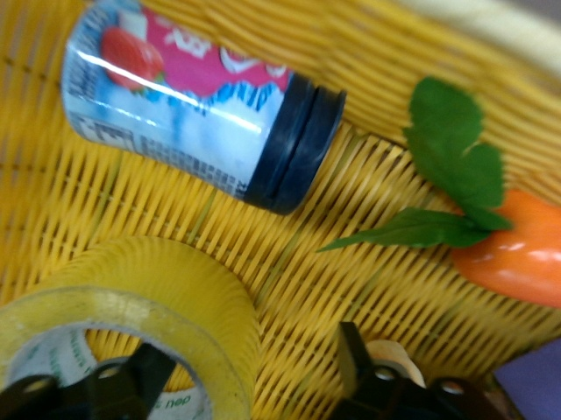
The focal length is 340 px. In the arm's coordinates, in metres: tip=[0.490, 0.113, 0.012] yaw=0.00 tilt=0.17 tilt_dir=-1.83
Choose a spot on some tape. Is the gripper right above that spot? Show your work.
Tape: at (154, 289)
Spot straight below the gripper: (260, 334)
Gap right in the picture: about -0.035 m
Gap up in the picture: about 0.041 m
Picture right, in the arm's axes = (cos(yaw), sin(yaw)) = (cos(0.00), sin(0.00)) = (1.000, 0.000)
Picture up, in the arm's axes = (-sin(yaw), cos(yaw)) = (0.000, 1.000)
Move = gap right * picture right + gap up * picture up = -0.035 * (1.000, 0.000) + 0.041 * (0.000, 1.000) = (-0.035, 0.041) m
Target = tip + move = (0.490, 0.113) + (-0.035, 0.041) = (0.455, 0.154) m
Distance to move = sqrt((-0.035)^2 + 0.041^2) = 0.054 m
Lined up (within 0.02 m)? 0.054 >= 0.02, so no
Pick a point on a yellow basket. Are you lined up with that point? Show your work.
Yellow basket: at (74, 192)
Spot straight below the gripper: (260, 334)
Gap right in the picture: about -0.085 m
Gap up in the picture: about 0.069 m
Picture right, in the arm's axes = (cos(yaw), sin(yaw)) = (cos(0.00), sin(0.00)) = (1.000, 0.000)
Picture up, in the arm's axes = (-sin(yaw), cos(yaw)) = (0.000, 1.000)
Move = gap right * picture right + gap up * picture up = -0.085 * (1.000, 0.000) + 0.069 * (0.000, 1.000) = (-0.085, 0.069) m
Target = tip + move = (0.490, 0.113) + (-0.085, 0.069) = (0.405, 0.182) m
Distance to move = sqrt((-0.085)^2 + 0.069^2) = 0.109 m
Lined up (within 0.02 m)? 0.109 >= 0.02, so no
